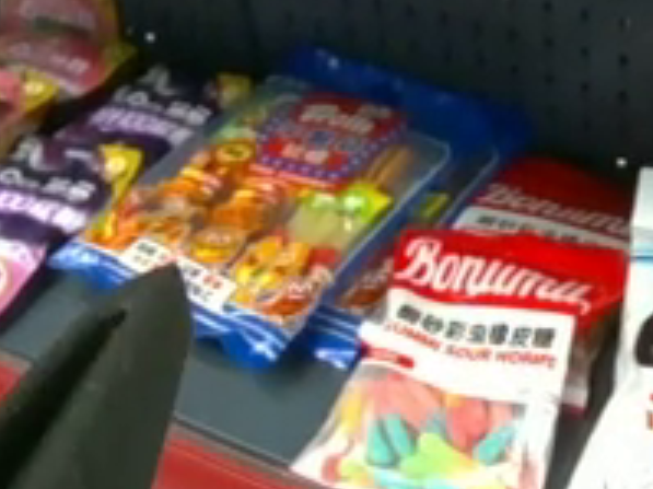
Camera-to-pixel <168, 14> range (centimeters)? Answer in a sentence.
Seen from the camera, pixel <168, 14> lies at a depth of 84.0 cm.
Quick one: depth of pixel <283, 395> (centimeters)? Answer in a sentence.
Pixel <283, 395> has a depth from the camera of 56.5 cm.
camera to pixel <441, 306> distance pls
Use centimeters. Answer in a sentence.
The estimated depth of pixel <441, 306> from the camera is 54.9 cm.
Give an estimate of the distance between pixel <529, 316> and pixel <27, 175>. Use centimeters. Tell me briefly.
Straight-line distance, pixel <529, 316> to pixel <27, 175>: 36.6 cm.
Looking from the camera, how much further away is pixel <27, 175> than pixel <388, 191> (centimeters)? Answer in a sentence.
Pixel <27, 175> is more remote from the camera than pixel <388, 191> by 10.0 cm.
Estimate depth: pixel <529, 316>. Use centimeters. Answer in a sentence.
In this image, the depth of pixel <529, 316> is roughly 51.7 cm.
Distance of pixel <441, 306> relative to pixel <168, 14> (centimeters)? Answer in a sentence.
The vector from pixel <168, 14> to pixel <441, 306> has a length of 39.1 cm.
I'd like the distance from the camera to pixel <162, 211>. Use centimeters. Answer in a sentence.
Pixel <162, 211> is at a depth of 64.6 cm.
